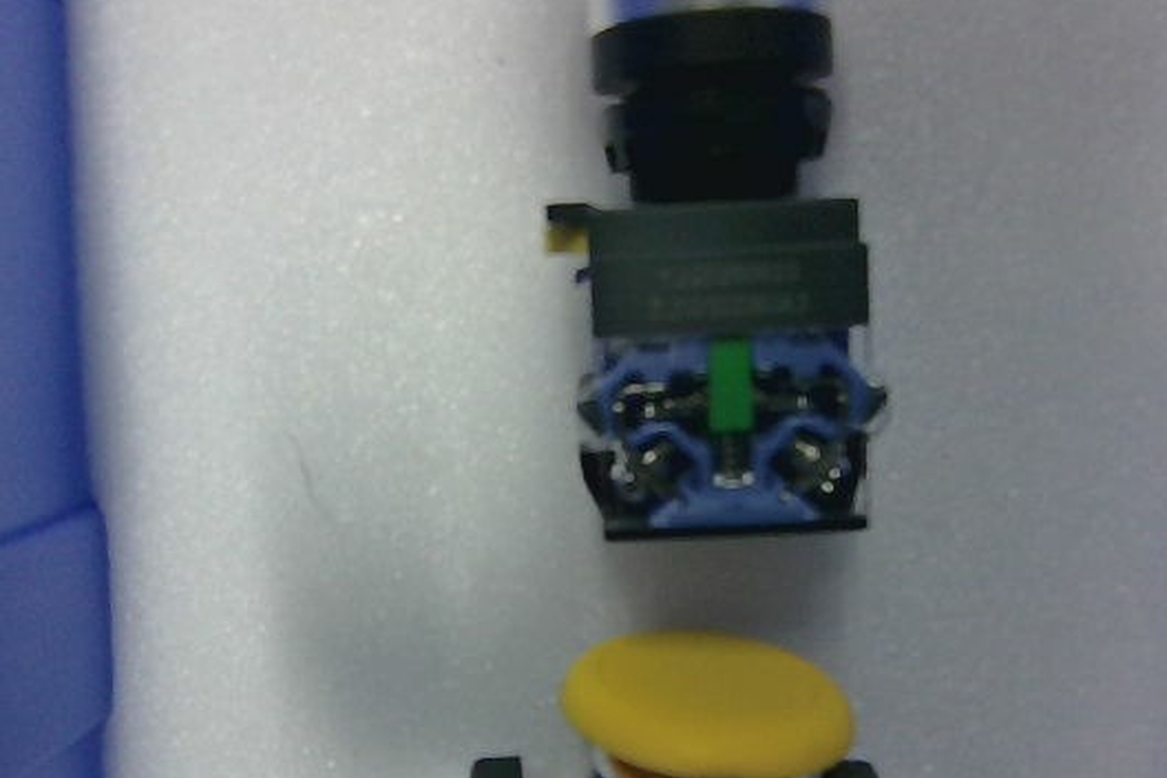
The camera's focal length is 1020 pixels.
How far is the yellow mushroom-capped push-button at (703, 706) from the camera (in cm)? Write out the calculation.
True span: about 3.8 cm
Edges: (562, 699), (851, 715)
Apparent span = sqrt((851 - 562)^2 + (715 - 699)^2) = 289 px
Depth = focal length * true span / apparent span = 1020 * 3.8 / 289 = 13.4 cm
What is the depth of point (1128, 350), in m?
0.162
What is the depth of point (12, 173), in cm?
14.7
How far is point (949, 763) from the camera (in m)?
0.171
